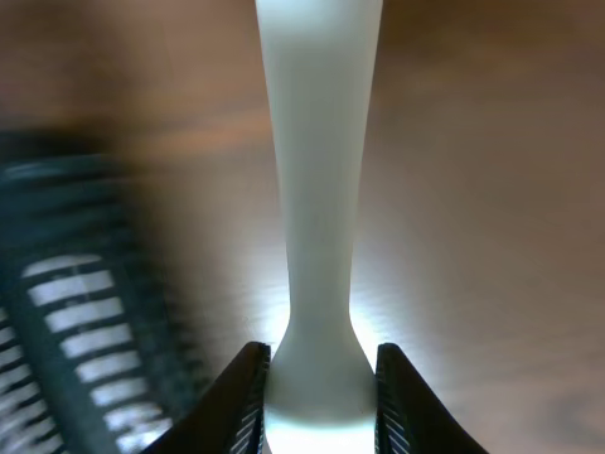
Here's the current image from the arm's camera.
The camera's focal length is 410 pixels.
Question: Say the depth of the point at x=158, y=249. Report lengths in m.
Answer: 0.235 meters.

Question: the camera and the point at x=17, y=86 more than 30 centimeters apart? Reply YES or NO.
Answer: NO

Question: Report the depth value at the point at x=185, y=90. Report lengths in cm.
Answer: Depth: 21.2 centimeters.

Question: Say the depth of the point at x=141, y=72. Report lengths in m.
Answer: About 0.213 meters from the camera.

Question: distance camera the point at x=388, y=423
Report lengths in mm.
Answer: I'd say 88 millimeters.

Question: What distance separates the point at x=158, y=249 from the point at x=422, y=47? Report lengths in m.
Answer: approx 0.176 meters

